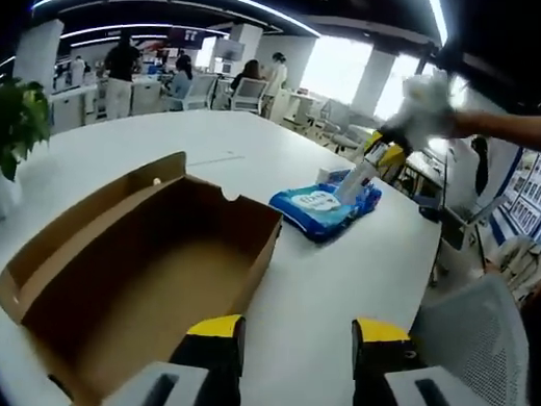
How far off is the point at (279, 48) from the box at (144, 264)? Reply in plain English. The box at (144, 264) and the point at (279, 48) are 5.66 meters apart.
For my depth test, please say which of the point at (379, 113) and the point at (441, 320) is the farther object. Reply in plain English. Looking at the point at (379, 113) and the point at (441, 320), the one further back is the point at (379, 113).
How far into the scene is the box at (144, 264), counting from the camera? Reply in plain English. The box at (144, 264) sits 0.25 meters from the camera.
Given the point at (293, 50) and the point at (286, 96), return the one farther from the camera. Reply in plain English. Checking the point at (293, 50) against the point at (286, 96), the farther from the camera turns out to be the point at (293, 50).
